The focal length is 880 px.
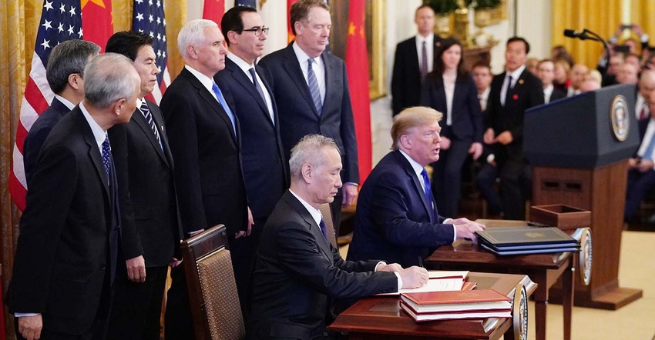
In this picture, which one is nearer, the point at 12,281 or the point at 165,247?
the point at 12,281

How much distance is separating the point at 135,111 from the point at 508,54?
5144mm

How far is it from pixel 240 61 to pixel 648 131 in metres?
5.39

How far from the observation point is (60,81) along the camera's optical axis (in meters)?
3.29

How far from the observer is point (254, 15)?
4.45m

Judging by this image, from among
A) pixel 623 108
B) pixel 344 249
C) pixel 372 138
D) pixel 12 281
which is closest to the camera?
pixel 12 281

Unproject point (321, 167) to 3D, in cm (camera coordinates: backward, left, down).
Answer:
(-312, 2, -1)

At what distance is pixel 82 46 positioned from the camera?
3330mm

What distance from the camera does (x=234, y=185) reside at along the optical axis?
417 centimetres

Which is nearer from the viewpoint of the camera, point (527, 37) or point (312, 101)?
point (312, 101)

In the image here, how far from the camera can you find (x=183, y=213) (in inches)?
155

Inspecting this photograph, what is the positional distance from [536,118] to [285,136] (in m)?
1.76

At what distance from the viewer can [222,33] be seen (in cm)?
440

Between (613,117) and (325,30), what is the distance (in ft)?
6.53

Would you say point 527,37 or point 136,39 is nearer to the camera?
point 136,39

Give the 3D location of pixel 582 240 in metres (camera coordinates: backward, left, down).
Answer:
(-4.03, -1.16, 0.32)

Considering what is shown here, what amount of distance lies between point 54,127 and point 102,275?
52 cm

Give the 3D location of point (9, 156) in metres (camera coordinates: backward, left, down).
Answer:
(-3.97, 1.43, -0.06)

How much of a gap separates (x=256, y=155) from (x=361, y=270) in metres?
1.27

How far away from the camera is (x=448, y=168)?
7441mm

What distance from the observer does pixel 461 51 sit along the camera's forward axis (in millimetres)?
7480

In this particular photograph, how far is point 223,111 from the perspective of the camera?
4105mm

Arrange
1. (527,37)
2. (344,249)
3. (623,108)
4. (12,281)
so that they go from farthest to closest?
1. (527,37)
2. (344,249)
3. (623,108)
4. (12,281)
